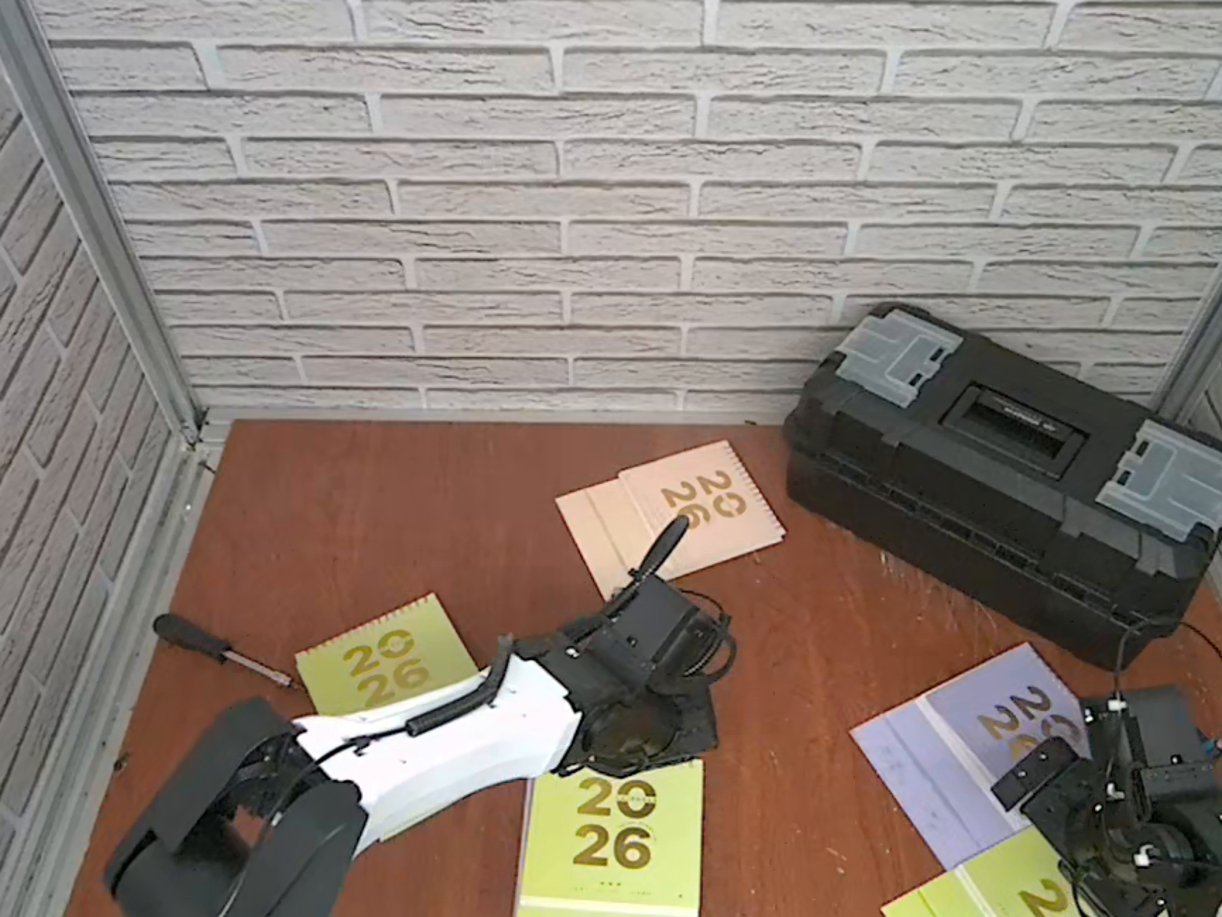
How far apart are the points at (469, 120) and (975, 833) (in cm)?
80.9
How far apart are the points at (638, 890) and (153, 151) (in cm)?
84.0
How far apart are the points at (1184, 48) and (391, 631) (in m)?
0.93
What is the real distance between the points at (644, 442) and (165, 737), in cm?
60.4
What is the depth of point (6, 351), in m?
0.91
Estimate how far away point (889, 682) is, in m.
1.02
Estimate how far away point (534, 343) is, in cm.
119.6
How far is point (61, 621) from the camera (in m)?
1.02
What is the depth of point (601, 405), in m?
1.27
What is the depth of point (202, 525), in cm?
112.9
